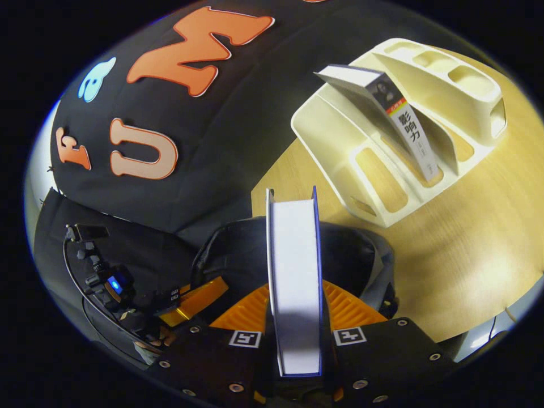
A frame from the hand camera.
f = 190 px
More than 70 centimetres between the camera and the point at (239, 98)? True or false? false
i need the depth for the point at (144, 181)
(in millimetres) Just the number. 618
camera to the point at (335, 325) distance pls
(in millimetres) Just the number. 70
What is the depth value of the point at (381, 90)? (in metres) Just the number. 0.11
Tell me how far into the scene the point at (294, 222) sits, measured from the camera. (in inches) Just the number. 5
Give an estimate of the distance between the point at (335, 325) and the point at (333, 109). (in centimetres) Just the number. 37
